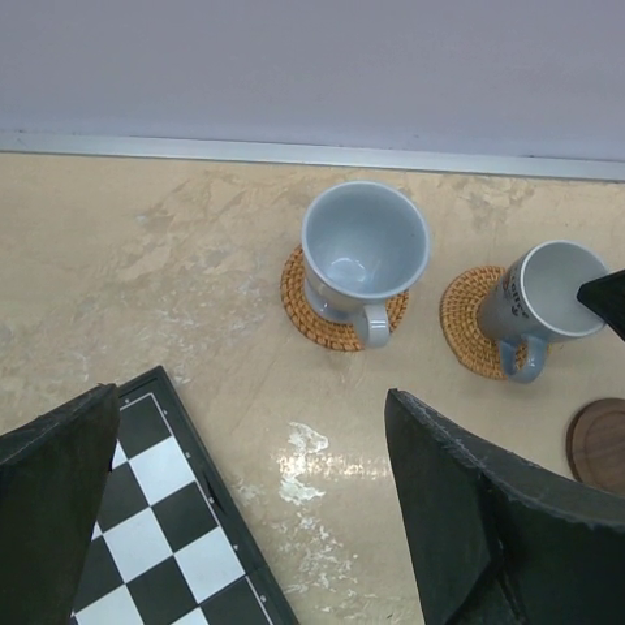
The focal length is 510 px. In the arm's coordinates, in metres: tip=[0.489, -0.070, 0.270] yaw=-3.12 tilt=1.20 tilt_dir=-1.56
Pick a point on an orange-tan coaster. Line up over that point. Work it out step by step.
Orange-tan coaster: at (474, 350)
Spot straight below the gripper: (249, 466)
Error right in the image ≈ 0.184 m
Error up in the image ≈ 0.092 m
Image right, in the arm's axes = (cos(yaw), sin(yaw)) = (cos(-3.12), sin(-3.12)) = (-1.000, -0.022)
Image up, in the arm's axes = (-sin(yaw), cos(yaw)) = (0.022, -1.000)
Move = error right × image right + error up × image up = 0.184 × (-1.000, -0.022) + 0.092 × (0.022, -1.000) = (-0.182, -0.096) m
New position = tip + move = (0.489, -0.070) + (-0.182, -0.096) = (0.307, -0.166) m
Distance to move = √((-0.182)² + (-0.096)²) = 0.206 m
Lined up to begin with (within 0.02 m)? 0.206 ≥ 0.02, so no
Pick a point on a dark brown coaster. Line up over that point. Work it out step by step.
Dark brown coaster: at (623, 452)
Spot straight below the gripper: (249, 466)
Error right in the image ≈ 0.295 m
Error up in the image ≈ 0.012 m
Image right, in the arm's axes = (cos(yaw), sin(yaw)) = (cos(-3.12), sin(-3.12)) = (-1.000, -0.022)
Image up, in the arm's axes = (-sin(yaw), cos(yaw)) = (0.022, -1.000)
Move = error right × image right + error up × image up = 0.295 × (-1.000, -0.022) + 0.012 × (0.022, -1.000) = (-0.295, -0.018) m
New position = tip + move = (0.489, -0.070) + (-0.295, -0.018) = (0.194, -0.088) m
Distance to move = √((-0.295)² + (-0.018)²) = 0.296 m
Lined up to begin with (within 0.02 m)? 0.296 ≥ 0.02, so no
